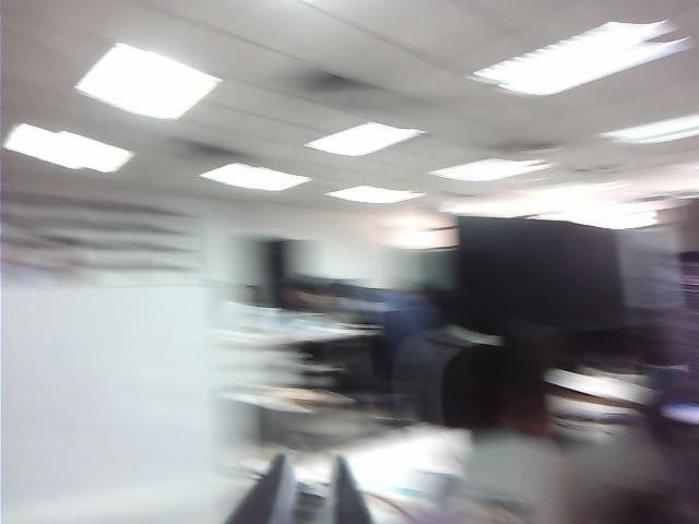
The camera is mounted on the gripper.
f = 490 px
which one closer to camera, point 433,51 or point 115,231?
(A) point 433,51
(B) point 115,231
A
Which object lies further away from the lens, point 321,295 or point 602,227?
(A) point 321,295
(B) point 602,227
A
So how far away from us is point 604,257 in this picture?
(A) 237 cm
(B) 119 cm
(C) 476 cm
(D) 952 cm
B
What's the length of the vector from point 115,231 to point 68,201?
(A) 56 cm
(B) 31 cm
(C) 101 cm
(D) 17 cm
A
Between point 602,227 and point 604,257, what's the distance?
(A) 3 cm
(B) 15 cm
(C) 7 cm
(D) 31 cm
C
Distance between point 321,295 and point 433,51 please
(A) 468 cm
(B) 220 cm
B
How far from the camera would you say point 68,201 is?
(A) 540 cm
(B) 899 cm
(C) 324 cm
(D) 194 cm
A
